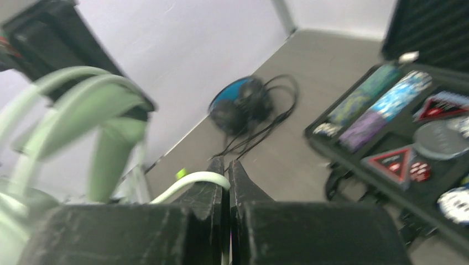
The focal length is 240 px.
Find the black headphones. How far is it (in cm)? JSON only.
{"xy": [241, 105], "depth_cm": 57.9}
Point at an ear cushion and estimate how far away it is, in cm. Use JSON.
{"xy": [228, 117], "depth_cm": 57.7}
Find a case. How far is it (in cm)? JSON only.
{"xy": [428, 27], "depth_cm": 39.4}
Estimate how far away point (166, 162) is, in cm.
75.7
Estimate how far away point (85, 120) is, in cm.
18.4
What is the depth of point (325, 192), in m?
0.40
